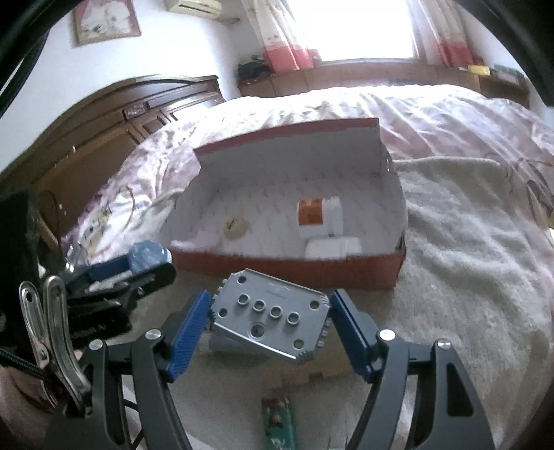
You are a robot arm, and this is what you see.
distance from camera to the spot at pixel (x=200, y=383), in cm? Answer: It's about 16.0 centimetres away.
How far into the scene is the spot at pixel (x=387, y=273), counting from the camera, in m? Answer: Approximately 0.146 metres.
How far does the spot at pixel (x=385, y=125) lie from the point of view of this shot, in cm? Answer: I'd say 33.1 centimetres.
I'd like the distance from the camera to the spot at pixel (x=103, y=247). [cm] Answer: Its depth is about 39.3 centimetres.
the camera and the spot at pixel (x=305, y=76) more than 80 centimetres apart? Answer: yes
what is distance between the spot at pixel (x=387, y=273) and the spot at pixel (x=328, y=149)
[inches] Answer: About 6.8 inches apart.
